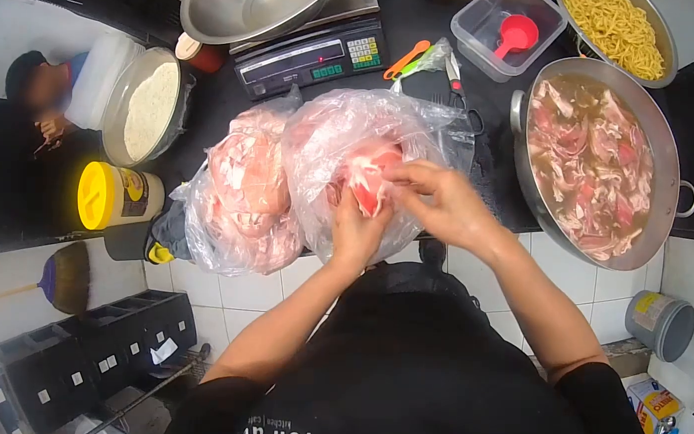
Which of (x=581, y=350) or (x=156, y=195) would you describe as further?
(x=156, y=195)

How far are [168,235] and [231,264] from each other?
31.6 centimetres

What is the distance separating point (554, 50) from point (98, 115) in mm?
1244

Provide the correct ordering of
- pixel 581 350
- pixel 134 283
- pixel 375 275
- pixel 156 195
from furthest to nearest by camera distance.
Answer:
pixel 134 283
pixel 156 195
pixel 375 275
pixel 581 350

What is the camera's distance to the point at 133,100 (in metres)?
0.745

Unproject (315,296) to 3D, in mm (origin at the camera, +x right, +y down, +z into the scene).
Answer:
(-38, 96, 361)

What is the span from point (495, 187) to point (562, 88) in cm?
25.9

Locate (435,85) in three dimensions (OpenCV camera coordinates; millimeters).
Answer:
(185, -285, 590)

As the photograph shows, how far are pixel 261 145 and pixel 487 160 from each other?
1.477ft

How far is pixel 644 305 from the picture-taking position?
958 mm

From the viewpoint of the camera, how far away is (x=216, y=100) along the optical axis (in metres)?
0.704

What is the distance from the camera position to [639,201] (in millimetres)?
400

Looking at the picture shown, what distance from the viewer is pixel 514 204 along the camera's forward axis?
583 millimetres

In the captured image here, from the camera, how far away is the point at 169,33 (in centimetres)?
57.9

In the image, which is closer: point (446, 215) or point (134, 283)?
point (446, 215)

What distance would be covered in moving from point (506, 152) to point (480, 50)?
0.725ft

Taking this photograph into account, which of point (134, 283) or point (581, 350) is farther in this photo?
point (134, 283)

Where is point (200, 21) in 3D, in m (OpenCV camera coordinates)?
(-0.320, -0.429, 0.505)

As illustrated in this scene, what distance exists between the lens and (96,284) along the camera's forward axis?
1.306 metres

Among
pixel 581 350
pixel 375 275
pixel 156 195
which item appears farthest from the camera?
pixel 156 195

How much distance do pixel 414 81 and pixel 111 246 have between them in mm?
1051

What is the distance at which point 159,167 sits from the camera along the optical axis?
0.741 m

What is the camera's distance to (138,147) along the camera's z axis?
0.746 meters
